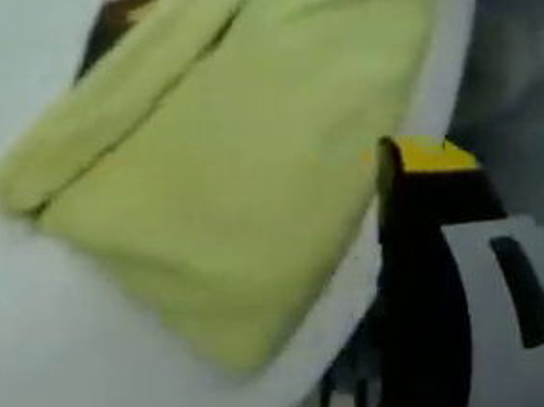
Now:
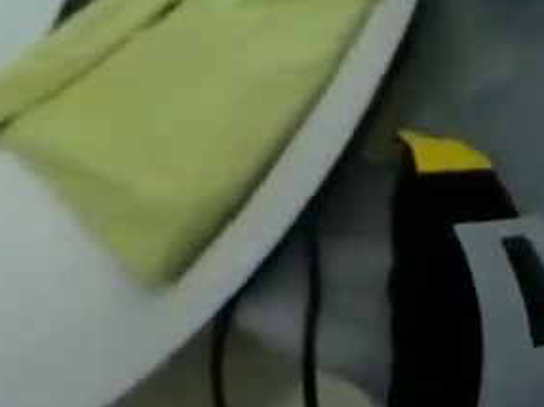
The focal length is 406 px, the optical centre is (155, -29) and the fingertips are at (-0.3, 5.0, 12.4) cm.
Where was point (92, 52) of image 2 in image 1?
[139, 98]
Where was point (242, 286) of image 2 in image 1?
[334, 359]
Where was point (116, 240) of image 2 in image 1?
[192, 332]
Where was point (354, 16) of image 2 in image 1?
[423, 19]
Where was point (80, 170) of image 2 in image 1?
[138, 254]
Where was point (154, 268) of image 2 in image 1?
[243, 359]
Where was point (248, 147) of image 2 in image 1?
[337, 201]
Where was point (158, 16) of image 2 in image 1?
[213, 41]
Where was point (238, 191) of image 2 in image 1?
[330, 256]
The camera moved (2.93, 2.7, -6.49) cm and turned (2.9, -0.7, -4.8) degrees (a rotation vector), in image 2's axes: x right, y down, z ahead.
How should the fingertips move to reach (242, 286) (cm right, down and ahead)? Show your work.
Match in image 1: (334, 359)
Lens distortion: too large to triangulate
Estimated depth ~ 17.4 cm
Right of the camera ~ 4.9 cm
Down from the camera ~ 17.8 cm
Offset = (right, down, depth) - fingertips = (4.9, 17.8, 17.4) - (-0.3, 5.0, 12.4) = (5.2, 12.8, 5.0) cm
Would closing now pinch that exact spot? no
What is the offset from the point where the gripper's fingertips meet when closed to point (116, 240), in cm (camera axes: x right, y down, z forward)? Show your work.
Match in image 1: (192, 332)
Lens distortion: too large to triangulate
Estimated depth ~ 18.6 cm
Right of the camera ~ -2.1 cm
Down from the camera ~ 14.7 cm
Offset = (right, down, depth) - fingertips = (-2.1, 14.7, 18.6) - (-0.3, 5.0, 12.4) = (-1.8, 9.7, 6.2) cm
Would closing now pinch that exact spot? no
